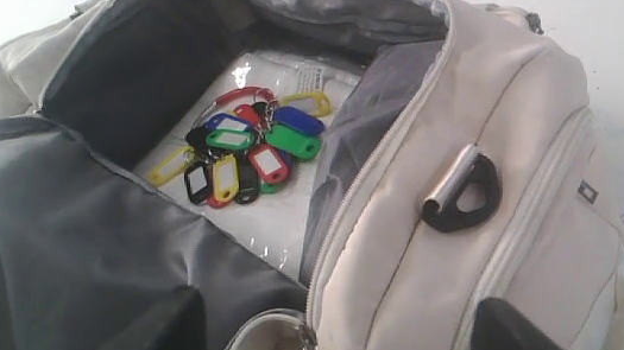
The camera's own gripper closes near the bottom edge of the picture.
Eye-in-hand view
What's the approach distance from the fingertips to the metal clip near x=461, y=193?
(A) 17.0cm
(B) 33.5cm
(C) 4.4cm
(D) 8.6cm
A
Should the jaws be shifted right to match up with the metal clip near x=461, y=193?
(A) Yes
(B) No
A
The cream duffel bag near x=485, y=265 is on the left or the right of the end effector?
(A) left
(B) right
B
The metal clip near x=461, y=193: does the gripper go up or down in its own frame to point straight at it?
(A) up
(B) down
B
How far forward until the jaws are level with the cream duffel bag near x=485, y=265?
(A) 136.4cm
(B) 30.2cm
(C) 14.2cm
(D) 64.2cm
C
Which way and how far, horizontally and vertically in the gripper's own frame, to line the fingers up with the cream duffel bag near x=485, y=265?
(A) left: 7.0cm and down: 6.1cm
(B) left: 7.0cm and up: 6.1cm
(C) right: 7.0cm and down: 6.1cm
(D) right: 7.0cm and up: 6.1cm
C
